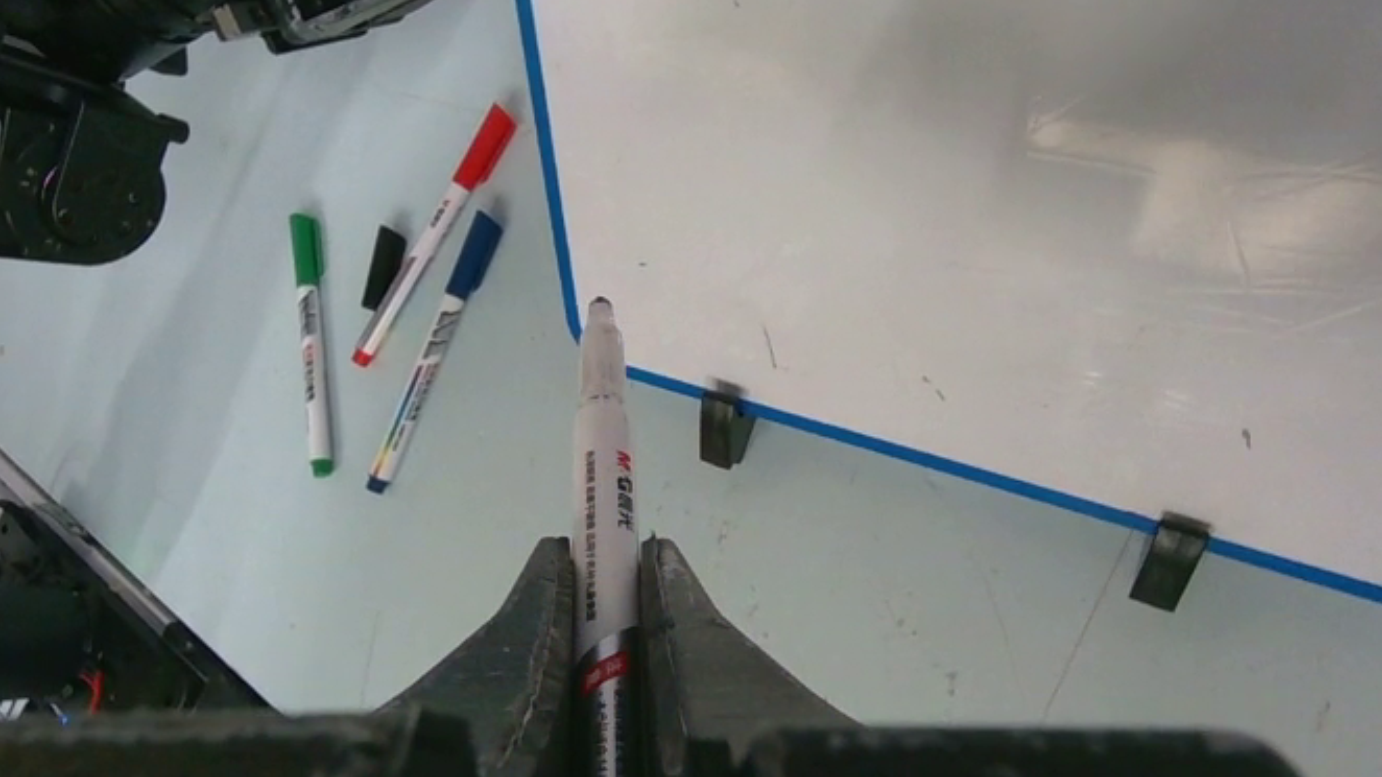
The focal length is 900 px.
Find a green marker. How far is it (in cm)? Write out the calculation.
Pixel: (305, 232)
Endpoints: (304, 215), (325, 475)
Apparent size = sqrt((325 - 304)^2 + (475 - 215)^2) = 261 px
Physical size ≈ 13.9 cm
Depth = focal length * physical size / apparent size = 900 * 13.9 / 261 = 47.9 cm
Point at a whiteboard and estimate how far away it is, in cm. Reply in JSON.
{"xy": [1036, 201], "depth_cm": 23.3}
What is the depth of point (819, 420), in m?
0.335
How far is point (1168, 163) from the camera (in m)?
0.207
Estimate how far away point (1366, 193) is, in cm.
18.6
